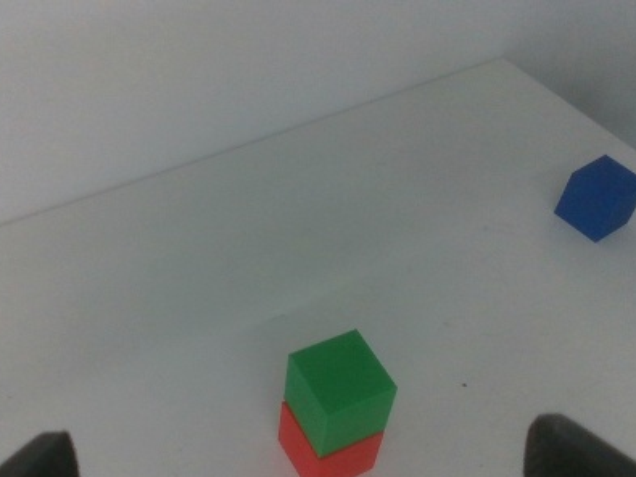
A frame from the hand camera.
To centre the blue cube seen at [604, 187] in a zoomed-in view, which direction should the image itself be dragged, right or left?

Left.

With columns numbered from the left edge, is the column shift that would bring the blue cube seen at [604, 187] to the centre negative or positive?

Negative.

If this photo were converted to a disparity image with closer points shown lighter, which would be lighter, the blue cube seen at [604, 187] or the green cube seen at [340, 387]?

The green cube.

